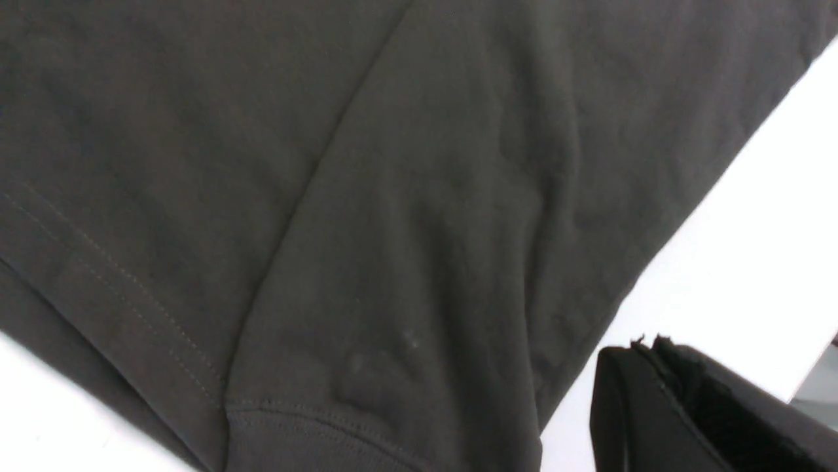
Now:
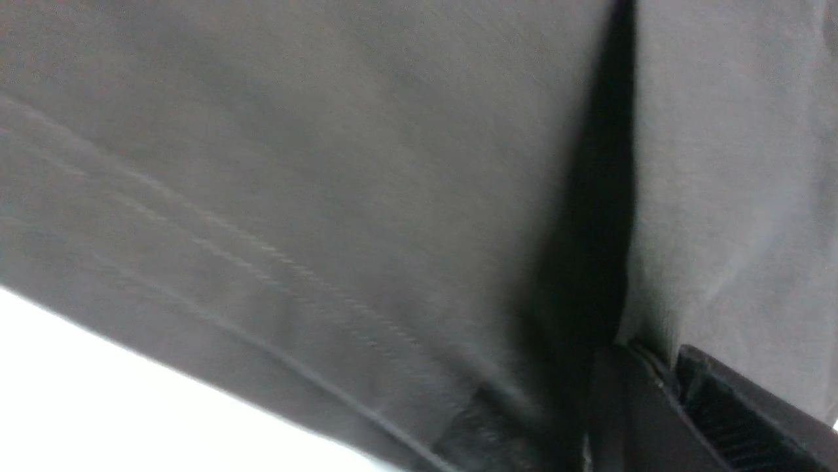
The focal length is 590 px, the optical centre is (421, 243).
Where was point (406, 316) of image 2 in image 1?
[180, 300]
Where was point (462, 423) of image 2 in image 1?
[216, 401]
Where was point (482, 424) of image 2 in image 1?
[233, 403]
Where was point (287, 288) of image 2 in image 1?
[87, 265]
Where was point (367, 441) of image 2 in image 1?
[131, 408]
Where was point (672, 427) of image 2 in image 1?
on the gripper
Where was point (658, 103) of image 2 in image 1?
[389, 177]
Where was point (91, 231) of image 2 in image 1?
out of view
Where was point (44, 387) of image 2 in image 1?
out of view
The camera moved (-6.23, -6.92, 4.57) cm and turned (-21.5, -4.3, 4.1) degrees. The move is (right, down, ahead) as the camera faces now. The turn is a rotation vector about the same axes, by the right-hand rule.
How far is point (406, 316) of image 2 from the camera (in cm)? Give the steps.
Same point in image 1: (180, 300)
Lens distortion: small
Without the rotation = (180, 300) rotated by (21.5, 4.3, -4.1) degrees = (221, 92)
Shift in y = 92 − 316 = -224 px
Pixels from centre = 92 − 243 = -151 px
Depth = (focal length × move down − pixels from centre × move ahead) / shift = (590 × (-6.92) − (-151) × 4.57) / (-224) = (-4082.8 − (-690.07)) / (-224) = -3392.73 / (-224) = 15.1 cm
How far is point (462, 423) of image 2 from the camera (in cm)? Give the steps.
Same point in image 1: (216, 401)
Lens distortion: small
Without the rotation = (216, 401) rotated by (21.5, 4.3, -4.1) degrees = (274, 187)
Shift in y = 187 − 423 = -236 px
Pixels from centre = 187 − 243 = -56 px
Depth = (focal length × move down − pixels from centre × move ahead) / shift = (590 × (-6.92) − (-56) × 4.57) / (-236) = (-4082.8 − (-255.92)) / (-236) = -3826.88 / (-236) = 16.2 cm
